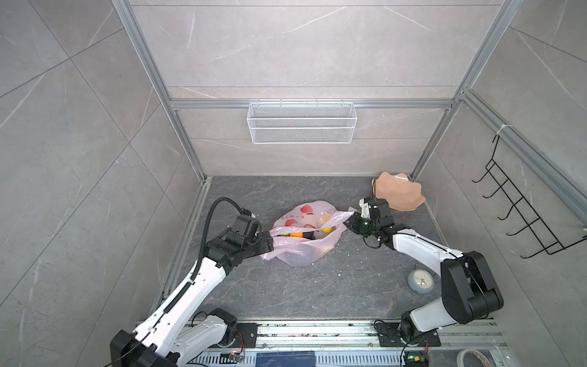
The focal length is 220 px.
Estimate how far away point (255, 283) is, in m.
0.865
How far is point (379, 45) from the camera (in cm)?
78.1
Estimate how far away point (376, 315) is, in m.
0.797
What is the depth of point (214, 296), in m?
0.837
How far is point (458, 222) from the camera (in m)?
0.969
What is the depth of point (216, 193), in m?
1.158
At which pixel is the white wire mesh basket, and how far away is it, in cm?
(330, 126), 95.1 cm
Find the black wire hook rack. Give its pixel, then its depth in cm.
(532, 220), 64.7 cm
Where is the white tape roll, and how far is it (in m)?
(460, 355), 0.702 m
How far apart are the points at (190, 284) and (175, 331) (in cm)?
8.4
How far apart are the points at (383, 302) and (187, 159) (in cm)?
109.2
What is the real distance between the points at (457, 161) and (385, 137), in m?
0.320
